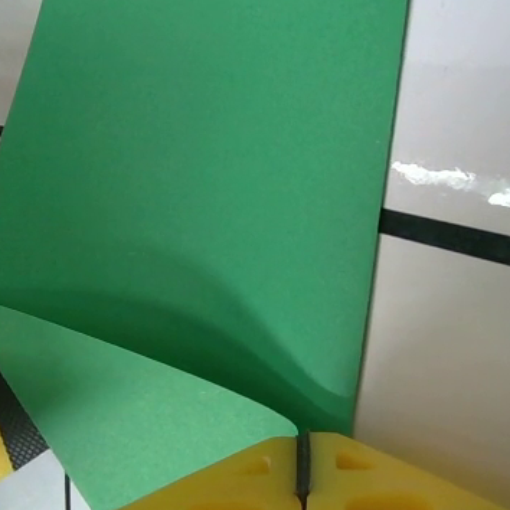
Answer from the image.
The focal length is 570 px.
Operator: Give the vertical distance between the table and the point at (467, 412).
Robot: Around 0 mm
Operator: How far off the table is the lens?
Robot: Around 74 mm
